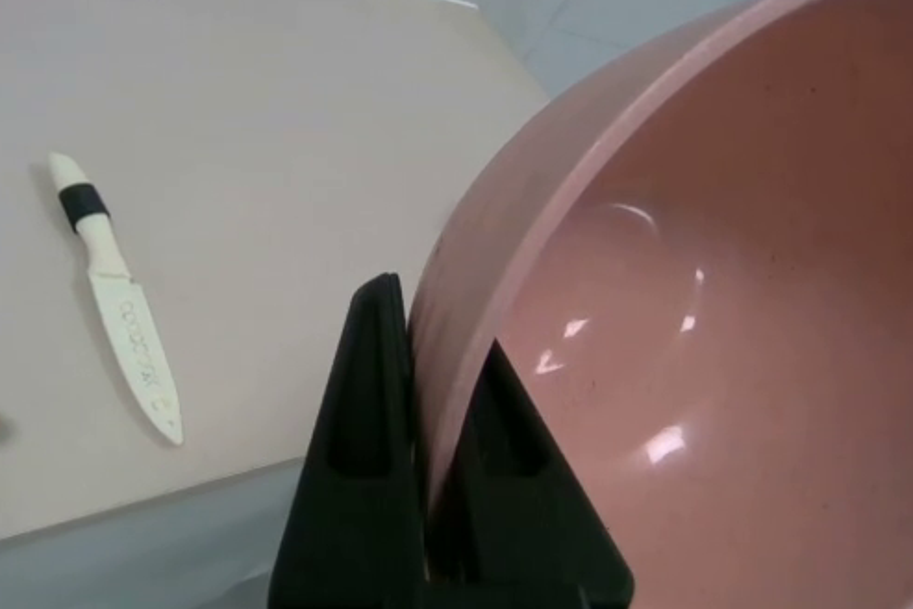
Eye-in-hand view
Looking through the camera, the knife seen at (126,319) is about thirty-four centimetres away.
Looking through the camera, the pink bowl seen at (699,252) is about sixteen centimetres away.
